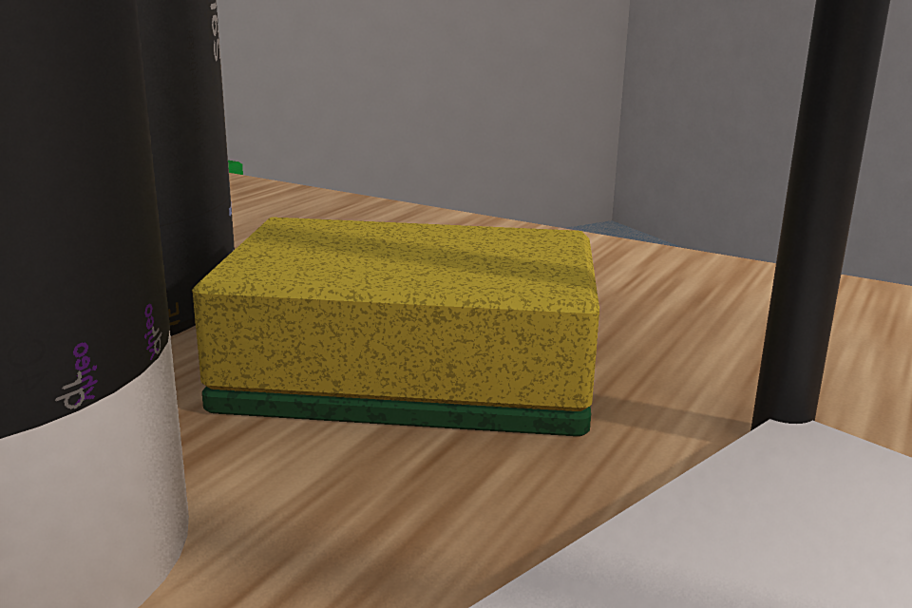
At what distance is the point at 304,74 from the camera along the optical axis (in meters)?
2.870

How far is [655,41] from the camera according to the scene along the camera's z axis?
3330 mm

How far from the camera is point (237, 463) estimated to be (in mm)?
196

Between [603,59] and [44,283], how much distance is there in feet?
11.477

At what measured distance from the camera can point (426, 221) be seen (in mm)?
379

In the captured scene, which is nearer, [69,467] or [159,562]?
[69,467]

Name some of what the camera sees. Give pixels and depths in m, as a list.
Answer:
- sponge (403, 326): 0.203 m

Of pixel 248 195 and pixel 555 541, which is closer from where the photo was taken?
pixel 555 541

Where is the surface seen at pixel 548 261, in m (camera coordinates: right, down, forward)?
(0.023, -0.011, 0.225)

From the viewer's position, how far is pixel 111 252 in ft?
0.440

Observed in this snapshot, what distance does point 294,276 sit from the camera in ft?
0.692

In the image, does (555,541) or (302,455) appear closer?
(555,541)

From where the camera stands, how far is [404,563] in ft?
0.541

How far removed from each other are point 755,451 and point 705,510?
0.090ft

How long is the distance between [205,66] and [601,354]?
135mm

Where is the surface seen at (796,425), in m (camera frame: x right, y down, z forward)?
(0.075, 0.027, 0.200)

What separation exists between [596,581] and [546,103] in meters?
3.335

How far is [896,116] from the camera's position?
2553 mm
